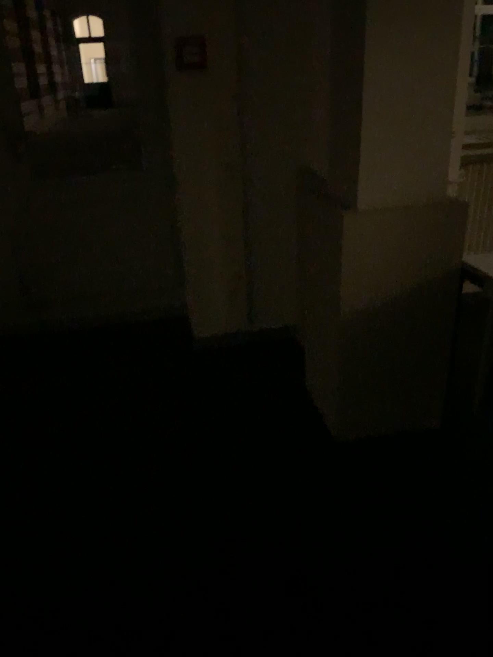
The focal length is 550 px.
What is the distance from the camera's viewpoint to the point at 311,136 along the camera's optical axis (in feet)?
8.98

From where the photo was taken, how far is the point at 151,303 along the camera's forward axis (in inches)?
138

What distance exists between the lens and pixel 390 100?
184 cm

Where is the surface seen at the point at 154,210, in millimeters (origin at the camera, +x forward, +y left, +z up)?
(3252, 539, 655)

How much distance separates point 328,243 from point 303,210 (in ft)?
2.57

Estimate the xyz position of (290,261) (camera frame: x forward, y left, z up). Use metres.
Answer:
(3.03, -0.25, 0.33)

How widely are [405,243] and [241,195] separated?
1.09 metres

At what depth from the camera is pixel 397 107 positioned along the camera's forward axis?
185 cm

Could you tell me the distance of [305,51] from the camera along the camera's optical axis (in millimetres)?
2602

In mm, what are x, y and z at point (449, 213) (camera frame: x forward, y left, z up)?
(2008, -743, 395)

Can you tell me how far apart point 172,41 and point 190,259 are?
1053 mm

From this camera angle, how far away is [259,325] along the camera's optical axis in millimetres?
3188

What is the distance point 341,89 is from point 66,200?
1.81 m

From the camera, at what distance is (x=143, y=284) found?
3441mm

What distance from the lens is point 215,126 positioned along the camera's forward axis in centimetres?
262

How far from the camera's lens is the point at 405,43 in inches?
69.8
